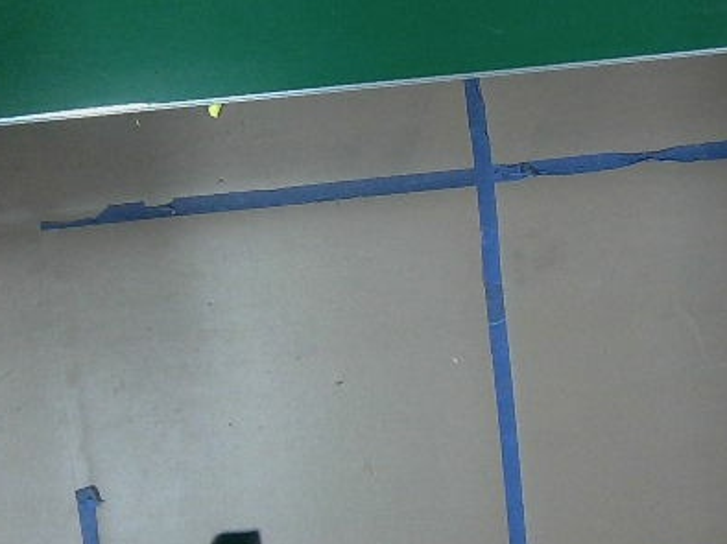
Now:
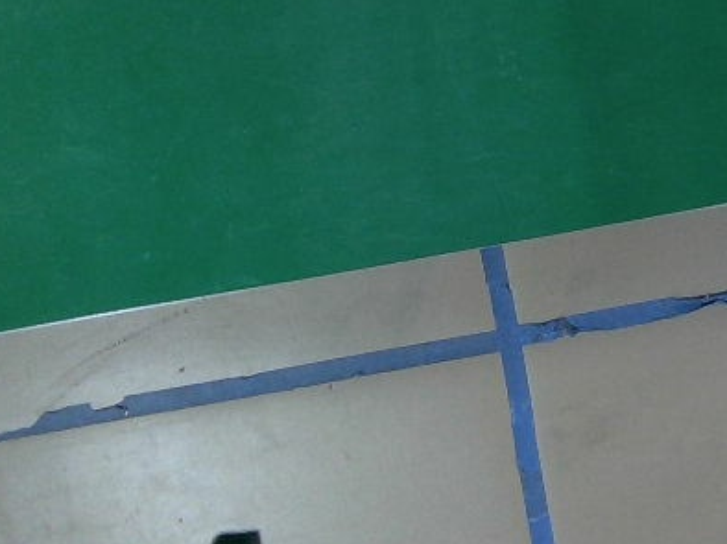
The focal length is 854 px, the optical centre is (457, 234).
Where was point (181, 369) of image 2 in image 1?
[221, 179]
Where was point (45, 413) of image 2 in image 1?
[108, 207]
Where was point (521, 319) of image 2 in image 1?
[494, 161]
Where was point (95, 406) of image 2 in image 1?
[148, 204]
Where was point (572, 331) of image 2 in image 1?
[535, 173]
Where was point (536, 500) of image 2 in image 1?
[496, 308]
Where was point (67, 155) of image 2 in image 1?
out of view
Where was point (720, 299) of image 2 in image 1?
[654, 157]
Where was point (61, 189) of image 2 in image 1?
[151, 3]
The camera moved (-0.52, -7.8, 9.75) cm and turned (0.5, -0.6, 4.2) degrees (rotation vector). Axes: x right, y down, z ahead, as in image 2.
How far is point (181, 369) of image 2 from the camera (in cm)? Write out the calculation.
Same point in image 1: (221, 179)
Lens distortion: small
Without the rotation = (221, 179) rotated by (-0.5, 0.6, -4.2) degrees = (228, 204)
Disparity in y = 204 − 369 = -165 px
Pixels from centre = 204 − 234 = -30 px
Depth = (focal length × move down − pixels from centre × move ahead) ÷ disparity = (854 × (-7.8) − (-30) × 9.75) ÷ (-165) = (-6661.2 − (-292.5)) ÷ (-165) = -6368.7 ÷ (-165) = 38.6 cm
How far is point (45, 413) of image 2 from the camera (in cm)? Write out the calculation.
Same point in image 1: (108, 207)
Lens distortion: small
Without the rotation = (108, 207) rotated by (-0.5, 0.6, -4.2) degrees = (118, 240)
Disparity in y = 240 − 413 = -173 px
Pixels from centre = 240 − 234 = 6 px
Depth = (focal length × move down − pixels from centre × move ahead) ÷ disparity = (854 × (-7.8) − 6 × 9.75) ÷ (-173) = (-6661.2 − 58.5) ÷ (-173) = -6719.7 ÷ (-173) = 38.8 cm
